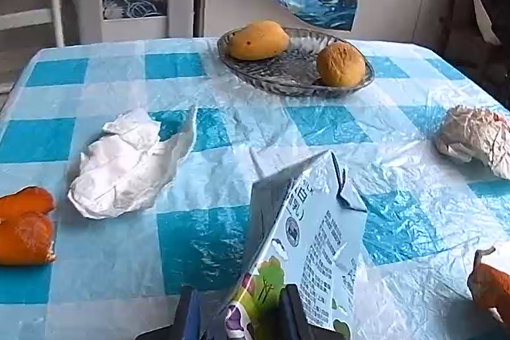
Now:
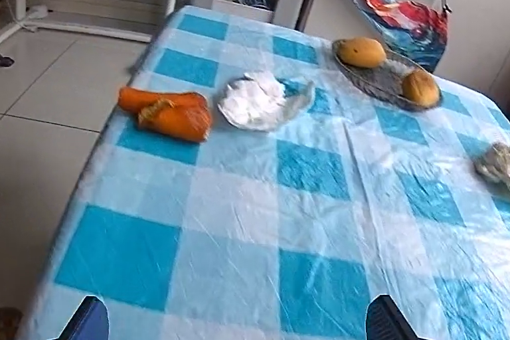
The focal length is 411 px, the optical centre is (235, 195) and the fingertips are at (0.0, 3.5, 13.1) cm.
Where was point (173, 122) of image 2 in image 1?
[5, 247]
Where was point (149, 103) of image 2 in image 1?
out of view
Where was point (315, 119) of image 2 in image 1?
[210, 159]
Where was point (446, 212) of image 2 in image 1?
[419, 236]
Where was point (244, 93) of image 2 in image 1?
[103, 160]
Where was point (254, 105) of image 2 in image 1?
[118, 172]
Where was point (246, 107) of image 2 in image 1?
[107, 181]
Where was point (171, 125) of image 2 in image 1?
[5, 253]
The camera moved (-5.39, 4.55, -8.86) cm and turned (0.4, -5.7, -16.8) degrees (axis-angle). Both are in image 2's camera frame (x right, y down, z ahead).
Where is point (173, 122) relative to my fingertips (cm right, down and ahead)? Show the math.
In image 1: (5, 247)
Lens distortion: too large to triangulate
Estimated depth ≈ 27.4 cm
Right of the camera = (x - centre x) × depth / focal length = (173 - 235) × 27.4 / 411 = -4.1 cm
Down from the camera = (y - centre y) × depth / focal length = (122 - 195) × 27.4 / 411 = -4.9 cm
From the fingertips = (right, down, depth) - fingertips = (-4.1, -4.9, 27.4) - (0.0, 3.5, 13.1) = (-4.1, -8.4, 14.3) cm
Would the fingertips close on that exact spot? no
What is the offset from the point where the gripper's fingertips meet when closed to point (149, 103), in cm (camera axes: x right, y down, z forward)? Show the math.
In image 1: out of view, so can't triangulate
Estimated depth ≈ 28.5 cm
Right of the camera ≈ -6.1 cm
Down from the camera ≈ -6.6 cm
From the fingertips = (right, down, depth) - fingertips = (-6.1, -6.6, 28.5) - (0.0, 3.5, 13.1) = (-6.1, -10.1, 15.4) cm
Would the fingertips close on that exact spot? no
